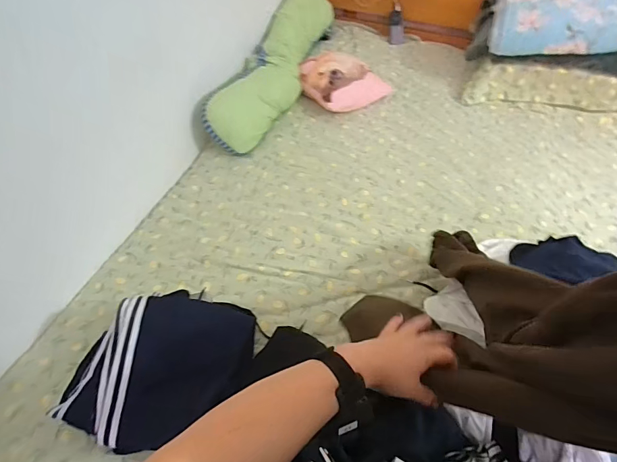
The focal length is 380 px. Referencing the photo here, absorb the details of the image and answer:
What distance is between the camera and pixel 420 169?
3.840ft

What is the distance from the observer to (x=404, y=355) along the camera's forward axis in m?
0.424

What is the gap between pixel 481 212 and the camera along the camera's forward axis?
1.041m

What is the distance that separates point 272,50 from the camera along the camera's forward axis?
137.6 centimetres

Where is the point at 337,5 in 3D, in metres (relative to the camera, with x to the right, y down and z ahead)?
(0.128, -0.924, 1.641)

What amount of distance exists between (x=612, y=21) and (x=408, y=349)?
123.8 centimetres

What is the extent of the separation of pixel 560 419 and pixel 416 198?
84.8cm

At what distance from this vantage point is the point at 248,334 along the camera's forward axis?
754 millimetres

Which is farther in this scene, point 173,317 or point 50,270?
point 50,270

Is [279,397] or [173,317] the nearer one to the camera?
[279,397]

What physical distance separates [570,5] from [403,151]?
0.665 meters

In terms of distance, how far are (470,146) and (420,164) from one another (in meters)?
0.192

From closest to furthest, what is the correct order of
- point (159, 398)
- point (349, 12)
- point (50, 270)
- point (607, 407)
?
point (607, 407) → point (159, 398) → point (50, 270) → point (349, 12)

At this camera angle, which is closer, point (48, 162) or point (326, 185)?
point (48, 162)

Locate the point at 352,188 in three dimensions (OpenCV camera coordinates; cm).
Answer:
(13.3, -12.3, 112.7)

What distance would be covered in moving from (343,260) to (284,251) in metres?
0.158

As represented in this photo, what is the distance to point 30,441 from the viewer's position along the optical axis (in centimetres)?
72.3

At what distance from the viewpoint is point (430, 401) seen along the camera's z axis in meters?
0.436

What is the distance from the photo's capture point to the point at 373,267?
3.076 ft

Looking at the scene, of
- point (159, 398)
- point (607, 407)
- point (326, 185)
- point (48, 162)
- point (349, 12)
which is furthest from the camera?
point (349, 12)

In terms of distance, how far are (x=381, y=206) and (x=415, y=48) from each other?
0.853m

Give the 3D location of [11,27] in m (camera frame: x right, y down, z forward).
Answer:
(-0.486, -0.333, 0.718)

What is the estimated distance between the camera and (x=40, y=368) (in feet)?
2.677
